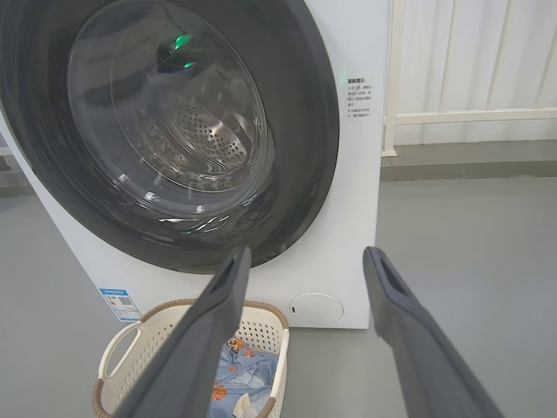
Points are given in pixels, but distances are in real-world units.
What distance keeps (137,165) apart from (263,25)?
0.997 feet

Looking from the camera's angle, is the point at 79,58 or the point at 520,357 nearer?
the point at 79,58

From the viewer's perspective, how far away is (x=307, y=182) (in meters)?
0.359

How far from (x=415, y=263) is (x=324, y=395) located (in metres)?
0.403

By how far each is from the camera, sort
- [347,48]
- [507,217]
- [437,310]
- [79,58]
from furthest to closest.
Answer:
[507,217] > [437,310] > [79,58] > [347,48]

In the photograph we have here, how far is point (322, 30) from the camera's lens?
0.308 m

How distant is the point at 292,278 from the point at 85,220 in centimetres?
35.4

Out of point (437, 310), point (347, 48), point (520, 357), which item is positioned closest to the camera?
point (347, 48)

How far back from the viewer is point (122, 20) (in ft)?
1.139

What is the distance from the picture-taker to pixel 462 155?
3.528 feet

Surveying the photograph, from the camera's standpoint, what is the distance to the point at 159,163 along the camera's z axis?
18.72 inches

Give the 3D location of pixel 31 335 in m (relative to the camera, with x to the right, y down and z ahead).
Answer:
(-0.593, 0.304, 0.691)

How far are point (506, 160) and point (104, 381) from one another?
1.322m

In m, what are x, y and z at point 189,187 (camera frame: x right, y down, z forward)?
(-0.147, -0.034, 0.485)

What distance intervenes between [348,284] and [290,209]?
0.641 feet

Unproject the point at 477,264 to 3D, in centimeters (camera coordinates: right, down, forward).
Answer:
(49.5, 13.9, 67.1)

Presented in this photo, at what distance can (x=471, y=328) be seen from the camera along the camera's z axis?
0.528 m

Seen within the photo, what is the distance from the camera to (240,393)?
0.427m

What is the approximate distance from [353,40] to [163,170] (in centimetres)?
34.3

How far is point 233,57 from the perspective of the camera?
0.342m

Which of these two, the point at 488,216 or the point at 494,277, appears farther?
the point at 488,216

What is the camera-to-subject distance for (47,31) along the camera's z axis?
34.5cm
